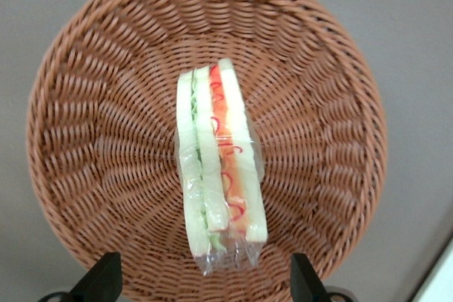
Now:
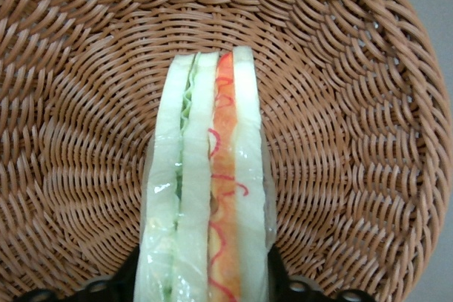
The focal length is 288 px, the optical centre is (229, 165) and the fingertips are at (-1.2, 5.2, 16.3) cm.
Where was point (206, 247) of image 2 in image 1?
[221, 185]
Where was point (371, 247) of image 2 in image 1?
[345, 183]
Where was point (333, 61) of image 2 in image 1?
[290, 55]
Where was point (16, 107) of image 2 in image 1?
[78, 131]
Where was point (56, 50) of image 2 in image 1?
[98, 87]
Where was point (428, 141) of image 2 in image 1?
[361, 98]
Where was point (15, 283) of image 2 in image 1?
[98, 254]
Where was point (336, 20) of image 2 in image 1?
[283, 28]
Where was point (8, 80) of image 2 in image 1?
[72, 114]
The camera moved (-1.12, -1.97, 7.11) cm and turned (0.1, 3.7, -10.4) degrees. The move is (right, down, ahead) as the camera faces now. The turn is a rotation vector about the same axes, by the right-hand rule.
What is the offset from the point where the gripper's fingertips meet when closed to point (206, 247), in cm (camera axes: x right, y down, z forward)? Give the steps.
In image 1: (221, 185)
Lens distortion: small
Corrected for the turn = (221, 185) rotated by (-0.1, -3.7, 10.4) degrees = (199, 182)
Shift in y = 182 - 247 = -65 px
Pixels from centre = 182 - 165 = 17 px
Depth = (focal length · move down - pixels from centre · move ahead) / shift = (288 · (-1.97) - 17 · 7.11) / (-65) = (-567.36 - 120.87) / (-65) = -688.23 / (-65) = 10.6 cm
Right of the camera = (x - centre x) · depth / focal length = (206 - 229) · 10.6 / 288 = -0.8 cm
Down from the camera = (y - centre y) · depth / focal length = (247 - 165) · 10.6 / 288 = 3.0 cm
Offset = (right, down, depth) - fingertips = (-0.8, 3.0, 10.6) - (-1.2, 5.2, 16.3) = (0.4, -2.2, -5.7) cm
Is that point where the fingertips would close? no
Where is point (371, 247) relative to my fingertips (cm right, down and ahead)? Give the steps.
In image 1: (345, 183)
Lens distortion: small
Corrected for the turn = (345, 183) rotated by (-0.1, -3.7, 10.4) degrees = (319, 202)
Shift in x = 319 - 371 = -52 px
Pixels from centre = 319 - 229 = 90 px
Depth = (focal length · move right - pixels from centre · move ahead) / shift = (288 · (-1.12) - 90 · 7.11) / (-52) = (-322.56 - 639.9) / (-52) = -962.46 / (-52) = 18.5 cm
Right of the camera = (x - centre x) · depth / focal length = (371 - 229) · 18.5 / 288 = 9.1 cm
Down from the camera = (y - centre y) · depth / focal length = (247 - 165) · 18.5 / 288 = 5.3 cm
Offset = (right, down, depth) - fingertips = (9.1, 5.3, 18.5) - (-1.2, 5.2, 16.3) = (10.3, 0.1, 2.2) cm
Is that point where the fingertips would close? no
